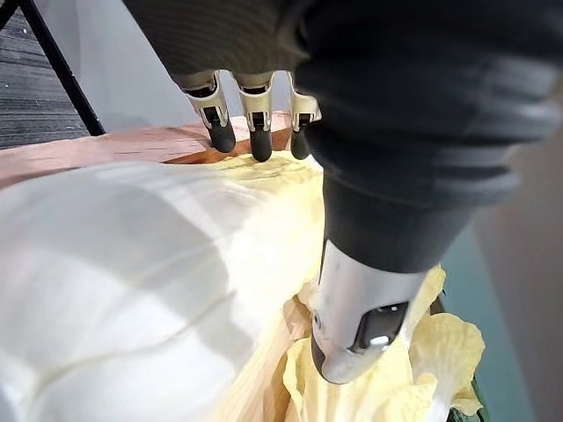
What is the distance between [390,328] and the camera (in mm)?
80

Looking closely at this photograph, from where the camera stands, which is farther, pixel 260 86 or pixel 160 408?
pixel 260 86

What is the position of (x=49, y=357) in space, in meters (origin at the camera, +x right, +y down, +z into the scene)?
(-0.077, 0.045, 0.085)

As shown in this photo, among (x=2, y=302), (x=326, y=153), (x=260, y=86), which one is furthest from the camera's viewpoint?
(x=260, y=86)

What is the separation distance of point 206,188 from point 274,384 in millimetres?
174

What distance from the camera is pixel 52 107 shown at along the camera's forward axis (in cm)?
65.2

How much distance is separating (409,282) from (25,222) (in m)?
0.122

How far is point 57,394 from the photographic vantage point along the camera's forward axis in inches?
3.32

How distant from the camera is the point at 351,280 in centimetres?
7.3

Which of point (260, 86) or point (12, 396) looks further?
point (260, 86)

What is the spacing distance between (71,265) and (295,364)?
7.61 inches

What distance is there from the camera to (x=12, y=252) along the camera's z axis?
8.7 centimetres

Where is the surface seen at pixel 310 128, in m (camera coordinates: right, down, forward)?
(0.005, -0.023, 0.067)

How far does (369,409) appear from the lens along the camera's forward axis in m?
0.174

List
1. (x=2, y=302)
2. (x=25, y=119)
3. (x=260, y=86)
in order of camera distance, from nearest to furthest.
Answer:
1. (x=2, y=302)
2. (x=260, y=86)
3. (x=25, y=119)

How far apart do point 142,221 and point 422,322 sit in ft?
1.120

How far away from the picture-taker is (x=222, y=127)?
16.2 cm

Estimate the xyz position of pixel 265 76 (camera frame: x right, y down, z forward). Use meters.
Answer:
(-0.012, -0.070, 0.133)

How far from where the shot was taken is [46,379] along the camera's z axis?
84mm

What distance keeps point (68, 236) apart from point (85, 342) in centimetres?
3.7

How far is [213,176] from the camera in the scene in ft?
0.474

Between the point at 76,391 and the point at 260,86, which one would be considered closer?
the point at 76,391

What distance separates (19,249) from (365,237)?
0.360ft
